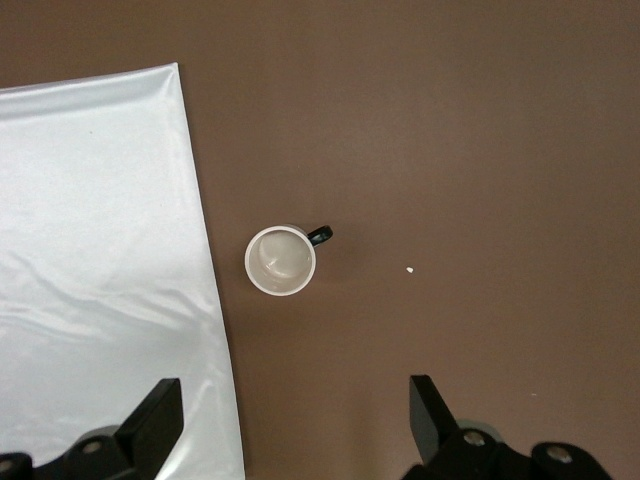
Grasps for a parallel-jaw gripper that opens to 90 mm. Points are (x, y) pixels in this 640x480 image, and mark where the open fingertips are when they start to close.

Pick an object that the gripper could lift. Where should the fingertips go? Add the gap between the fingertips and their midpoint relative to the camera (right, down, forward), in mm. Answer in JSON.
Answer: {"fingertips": [[289, 270], [290, 300]], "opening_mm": 43, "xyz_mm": [-46, 63, 549]}

